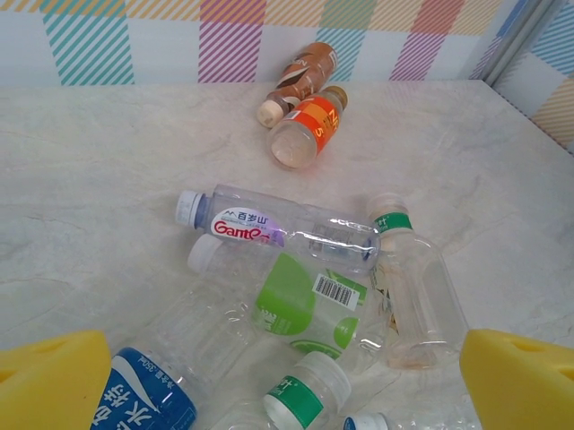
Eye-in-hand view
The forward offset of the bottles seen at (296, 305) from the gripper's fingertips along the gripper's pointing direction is five inches.
